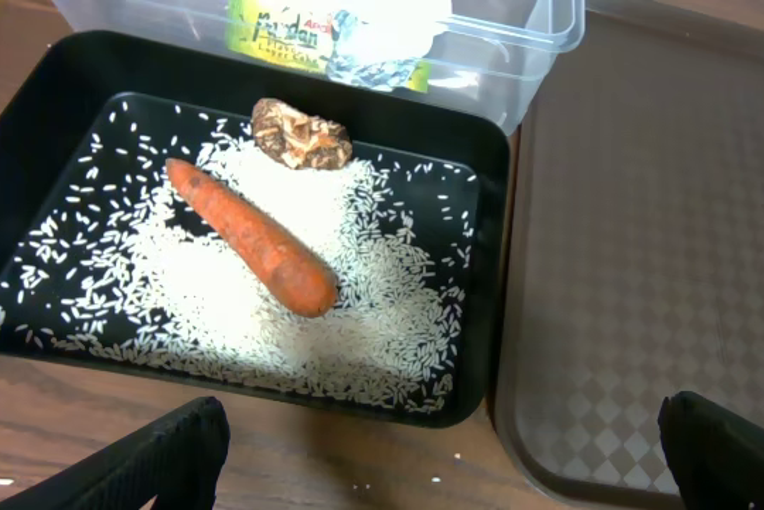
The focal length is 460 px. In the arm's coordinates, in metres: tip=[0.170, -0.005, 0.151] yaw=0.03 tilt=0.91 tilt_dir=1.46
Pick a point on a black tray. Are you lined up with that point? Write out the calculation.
Black tray: pixel (101, 70)
Where the gripper would land if lowered vertically: (389, 449)
Error right in the picture ≈ -0.191 m
Error up in the picture ≈ 0.211 m
Picture right, in the arm's axes = (cos(yaw), sin(yaw)) = (cos(0.03), sin(0.03)) = (1.000, 0.030)
Picture up, in the arm's axes = (-sin(yaw), cos(yaw)) = (-0.030, 1.000)
Move = error right * picture right + error up * picture up = -0.191 * (1.000, 0.030) + 0.211 * (-0.030, 1.000) = (-0.197, 0.205) m
Target = tip + move = (0.170, -0.005) + (-0.197, 0.205) = (-0.027, 0.200) m
Length of the move = sqrt((-0.197)^2 + 0.205^2) = 0.284 m
Lined up (within 0.02 m)? 0.284 >= 0.02, so no
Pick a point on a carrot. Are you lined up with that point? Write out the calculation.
Carrot: pixel (296, 276)
Where the gripper would land if lowered vertically: (389, 449)
Error right in the picture ≈ -0.054 m
Error up in the picture ≈ 0.080 m
Picture right, in the arm's axes = (cos(yaw), sin(yaw)) = (cos(0.03), sin(0.03)) = (1.000, 0.030)
Picture up, in the arm's axes = (-sin(yaw), cos(yaw)) = (-0.030, 1.000)
Move = error right * picture right + error up * picture up = -0.054 * (1.000, 0.030) + 0.080 * (-0.030, 1.000) = (-0.056, 0.078) m
Target = tip + move = (0.170, -0.005) + (-0.056, 0.078) = (0.114, 0.073) m
Length of the move = sqrt((-0.056)^2 + 0.078^2) = 0.096 m
Lined up (within 0.02 m)? 0.096 >= 0.02, so no
